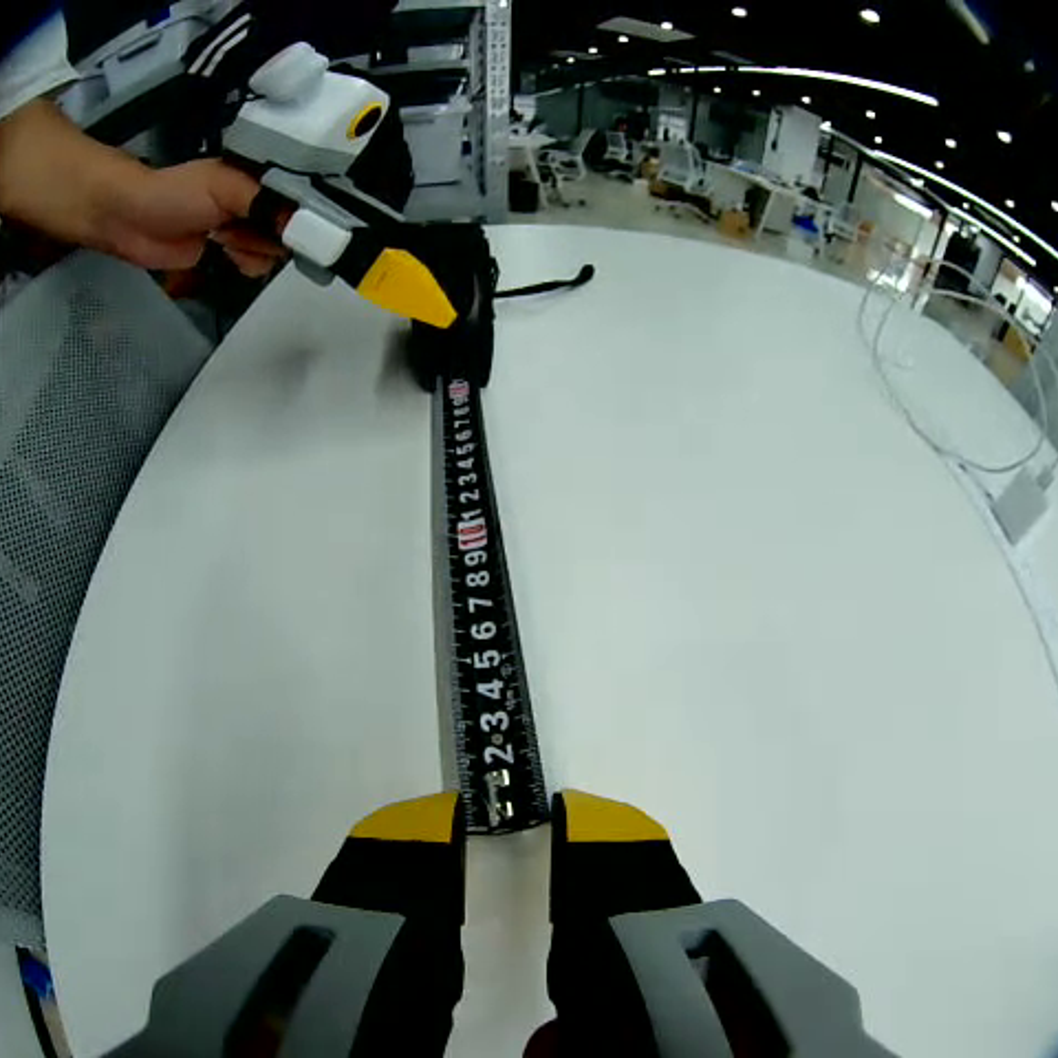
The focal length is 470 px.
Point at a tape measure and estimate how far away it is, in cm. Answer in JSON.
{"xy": [492, 717], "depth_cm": 12.2}
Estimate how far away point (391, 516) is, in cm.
19.4
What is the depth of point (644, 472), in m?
0.213
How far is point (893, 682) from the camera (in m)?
0.151
